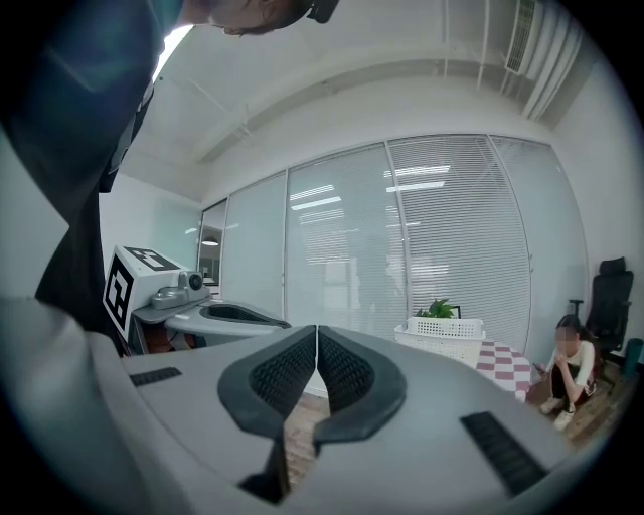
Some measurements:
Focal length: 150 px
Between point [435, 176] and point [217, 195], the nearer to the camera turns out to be point [435, 176].
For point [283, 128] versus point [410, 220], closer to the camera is point [410, 220].
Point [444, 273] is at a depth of 94 centimetres.
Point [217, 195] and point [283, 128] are 158 centimetres apart.
